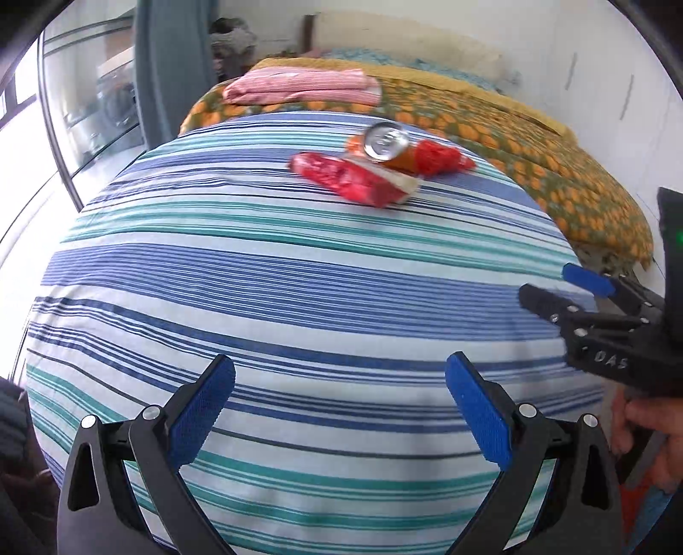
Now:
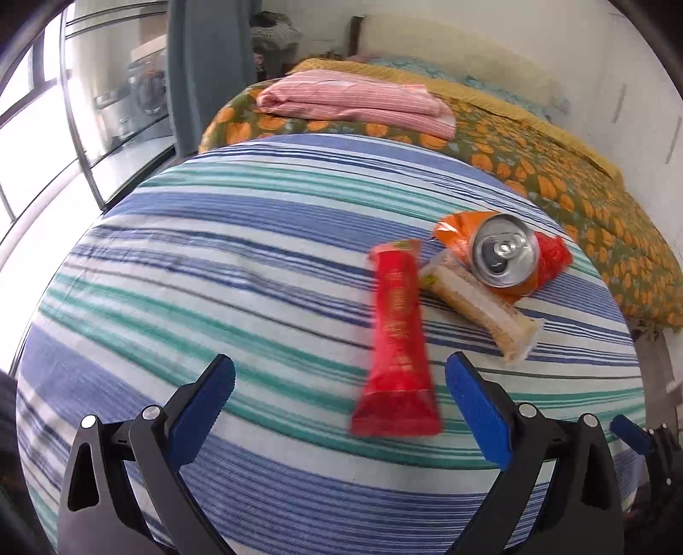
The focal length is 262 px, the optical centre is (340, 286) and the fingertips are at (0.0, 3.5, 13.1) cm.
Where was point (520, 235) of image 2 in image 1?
[393, 132]
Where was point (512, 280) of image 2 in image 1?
[390, 156]
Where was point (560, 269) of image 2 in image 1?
[454, 166]
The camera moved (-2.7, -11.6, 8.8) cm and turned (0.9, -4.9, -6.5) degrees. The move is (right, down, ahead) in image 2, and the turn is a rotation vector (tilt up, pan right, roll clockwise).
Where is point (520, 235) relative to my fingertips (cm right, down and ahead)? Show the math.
Same point in image 1: (393, 132)
Lens distortion: too large to triangulate
Estimated depth ≈ 14.8 cm
Right of the camera ≈ 12.5 cm
Down from the camera ≈ -3.5 cm
From the fingertips = (right, down, depth) - fingertips = (12.5, -3.5, 14.8) - (0.0, 3.5, 13.1) = (12.5, -7.0, 1.7) cm
Between the fingers? no
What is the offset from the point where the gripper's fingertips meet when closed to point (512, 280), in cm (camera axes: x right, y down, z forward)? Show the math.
Same point in image 1: (390, 156)
Lens distortion: too large to triangulate
Estimated depth ≈ 14.5 cm
Right of the camera ≈ 11.3 cm
Down from the camera ≈ -0.4 cm
From the fingertips = (right, down, depth) - fingertips = (11.3, -0.4, 14.5) - (0.0, 3.5, 13.1) = (11.3, -3.9, 1.4) cm
Between the fingers? no
